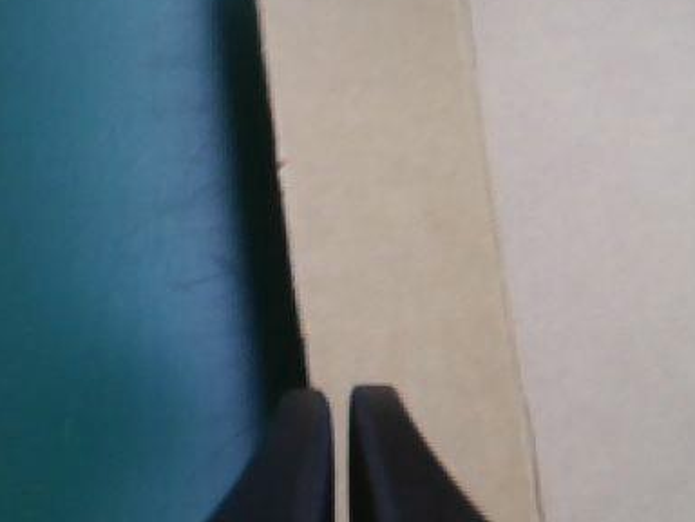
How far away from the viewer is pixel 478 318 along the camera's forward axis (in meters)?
0.312

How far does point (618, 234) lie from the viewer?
1.099ft

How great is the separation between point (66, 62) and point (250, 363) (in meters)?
0.114

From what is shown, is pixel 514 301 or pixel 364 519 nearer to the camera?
pixel 364 519

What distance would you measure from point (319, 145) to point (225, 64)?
0.055 metres

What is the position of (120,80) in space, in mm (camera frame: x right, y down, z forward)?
(-74, -59, 289)

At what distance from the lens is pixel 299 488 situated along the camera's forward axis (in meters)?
0.090

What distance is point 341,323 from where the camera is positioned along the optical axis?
26.4cm

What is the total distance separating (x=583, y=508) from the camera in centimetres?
32.3

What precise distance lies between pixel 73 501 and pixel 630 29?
260 mm

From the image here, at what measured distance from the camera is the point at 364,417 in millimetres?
106

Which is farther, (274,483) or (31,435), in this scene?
(31,435)

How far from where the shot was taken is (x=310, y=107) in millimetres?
267

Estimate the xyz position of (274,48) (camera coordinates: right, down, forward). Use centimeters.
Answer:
(-2.2, -6.3, 26.1)

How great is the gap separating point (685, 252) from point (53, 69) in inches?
9.31

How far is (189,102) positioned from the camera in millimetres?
295

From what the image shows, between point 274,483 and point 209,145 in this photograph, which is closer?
point 274,483

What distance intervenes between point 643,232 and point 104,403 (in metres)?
0.203

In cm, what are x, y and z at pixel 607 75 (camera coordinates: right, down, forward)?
(9.8, -7.1, 33.9)

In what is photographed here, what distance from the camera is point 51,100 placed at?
283 millimetres

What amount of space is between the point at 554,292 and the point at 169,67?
15.7 cm
